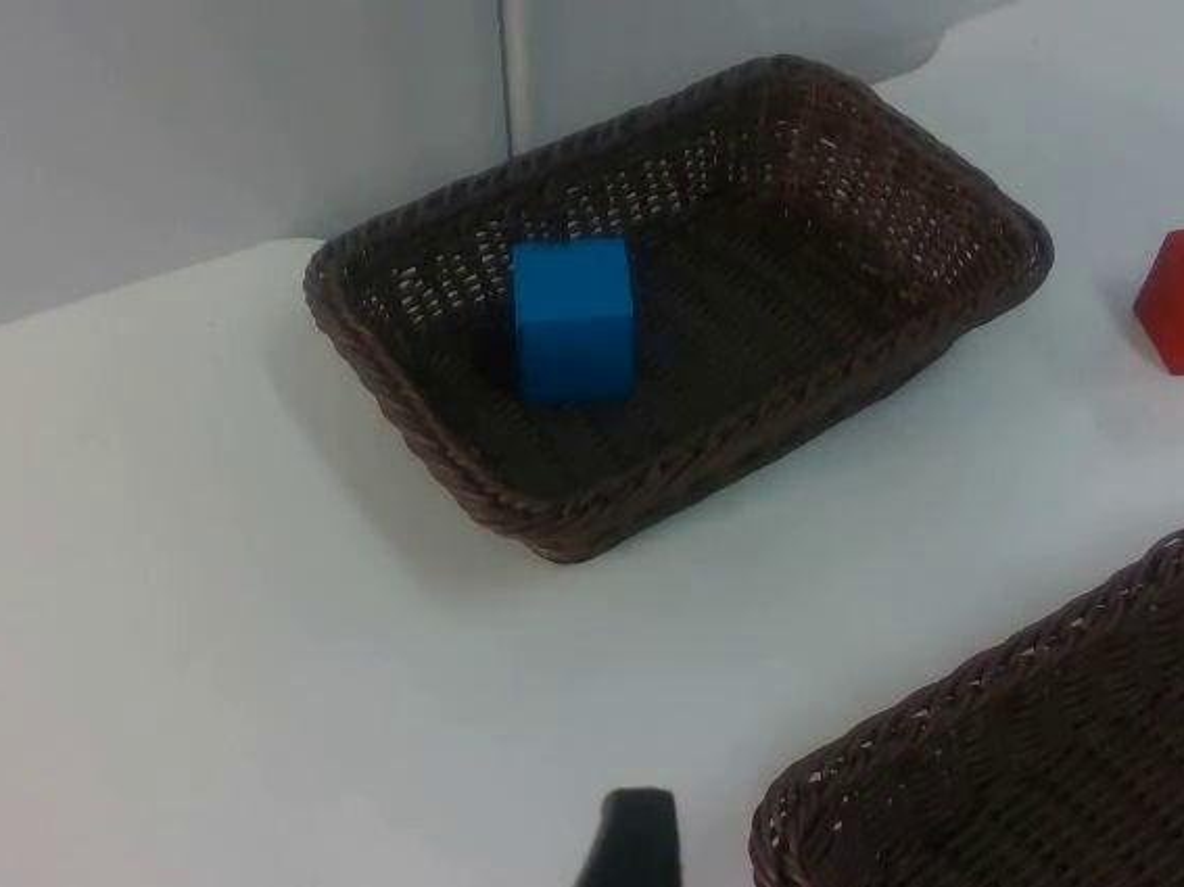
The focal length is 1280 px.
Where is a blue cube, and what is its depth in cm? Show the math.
Location: (571, 286)
Endpoints: (570, 245), (580, 401)
Size in the image = sqrt((580 - 570)^2 + (401 - 245)^2) = 156 px
Real size ≈ 6.8 cm
Depth = focal length * real size / size in the image = 1280 * 6.8 / 156 = 55.8 cm
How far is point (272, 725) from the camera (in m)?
0.499
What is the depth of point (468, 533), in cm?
55.5
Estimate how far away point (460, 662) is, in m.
0.516
